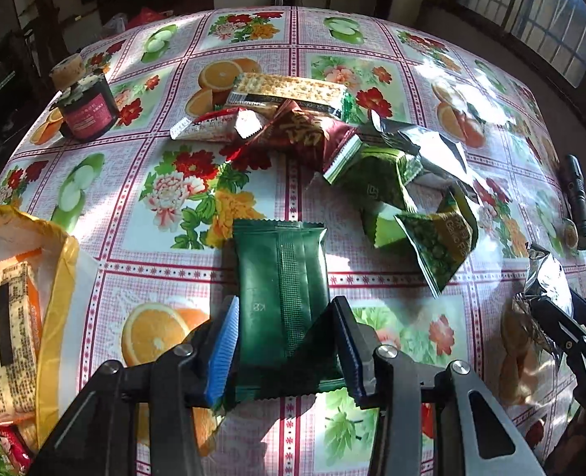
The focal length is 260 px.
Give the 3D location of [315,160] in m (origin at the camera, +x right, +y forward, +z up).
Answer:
(0.015, 0.156, 0.049)

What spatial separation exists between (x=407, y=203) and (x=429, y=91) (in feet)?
0.56

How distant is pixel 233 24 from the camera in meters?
0.23

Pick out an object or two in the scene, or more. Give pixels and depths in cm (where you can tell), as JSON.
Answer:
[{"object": "dark jam jar", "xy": [88, 107], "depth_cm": 15.3}, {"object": "dark green snack packet", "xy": [283, 294], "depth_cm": 11.9}, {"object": "yellow-rimmed bag", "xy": [55, 298]}]

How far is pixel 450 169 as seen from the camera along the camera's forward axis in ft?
0.51

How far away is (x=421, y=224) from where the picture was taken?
13.4 centimetres

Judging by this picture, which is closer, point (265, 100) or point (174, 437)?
point (174, 437)

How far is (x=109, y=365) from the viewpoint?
60mm

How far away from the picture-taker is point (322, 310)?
4.58 inches

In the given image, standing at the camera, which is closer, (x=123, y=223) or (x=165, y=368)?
(x=165, y=368)

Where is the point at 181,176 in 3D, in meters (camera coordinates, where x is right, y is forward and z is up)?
(-0.078, 0.164, 0.043)

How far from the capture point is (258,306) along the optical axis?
0.379ft

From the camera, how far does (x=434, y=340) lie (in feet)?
0.41

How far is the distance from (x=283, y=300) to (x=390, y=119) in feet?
0.60

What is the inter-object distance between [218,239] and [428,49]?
35.6 cm

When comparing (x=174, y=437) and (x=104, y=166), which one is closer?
(x=174, y=437)

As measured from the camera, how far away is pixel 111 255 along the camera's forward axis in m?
0.13

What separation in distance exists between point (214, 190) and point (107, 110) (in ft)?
0.52
